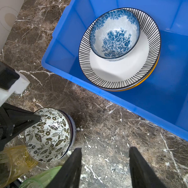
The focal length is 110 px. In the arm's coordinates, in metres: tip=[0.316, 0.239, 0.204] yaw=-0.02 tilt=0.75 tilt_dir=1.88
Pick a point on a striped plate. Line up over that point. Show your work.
Striped plate: pixel (118, 71)
Going straight down, the gripper lands at: (125, 130)
Offset right in the image ~ -0.009 m
Offset up in the image ~ 0.140 m
Image right, in the arm's axes = (cos(yaw), sin(yaw)) = (cos(-0.02), sin(-0.02)) = (1.000, -0.020)
Image up, in the arm's axes = (-sin(yaw), cos(yaw)) = (0.020, 1.000)
Move = offset right * image right + offset up * image up = -0.009 * (1.000, -0.020) + 0.140 * (0.020, 1.000) = (-0.006, 0.140) m
Target = tip + move = (0.316, 0.239) + (-0.006, 0.140) = (0.310, 0.379) m
Distance to move = sqrt((-0.006)**2 + 0.140**2) = 0.140 m
Already lined up (within 0.02 m)? 0.140 >= 0.02, so no
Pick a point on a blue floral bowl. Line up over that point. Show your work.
Blue floral bowl: pixel (113, 40)
Going straight down, the gripper lands at: (125, 130)
Offset right in the image ~ -0.015 m
Offset up in the image ~ 0.220 m
Image right, in the arm's axes = (cos(yaw), sin(yaw)) = (cos(-0.02), sin(-0.02)) = (1.000, -0.020)
Image up, in the arm's axes = (-sin(yaw), cos(yaw)) = (0.020, 1.000)
Move = offset right * image right + offset up * image up = -0.015 * (1.000, -0.020) + 0.220 * (0.020, 1.000) = (-0.011, 0.220) m
Target = tip + move = (0.316, 0.239) + (-0.011, 0.220) = (0.305, 0.459) m
Distance to move = sqrt((-0.011)**2 + 0.220**2) = 0.220 m
Already lined up (within 0.02 m)? 0.220 >= 0.02, so no
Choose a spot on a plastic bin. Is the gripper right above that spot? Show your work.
Plastic bin: pixel (59, 53)
Going straight down, the gripper lands at: (125, 130)
Offset right in the image ~ -0.164 m
Offset up in the image ~ 0.195 m
Image right, in the arm's axes = (cos(yaw), sin(yaw)) = (cos(-0.02), sin(-0.02)) = (1.000, -0.020)
Image up, in the arm's axes = (-sin(yaw), cos(yaw)) = (0.020, 1.000)
Move = offset right * image right + offset up * image up = -0.164 * (1.000, -0.020) + 0.195 * (0.020, 1.000) = (-0.160, 0.198) m
Target = tip + move = (0.316, 0.239) + (-0.160, 0.198) = (0.156, 0.437) m
Distance to move = sqrt((-0.160)**2 + 0.198**2) = 0.255 m
Lined up (within 0.02 m)? 0.255 >= 0.02, so no
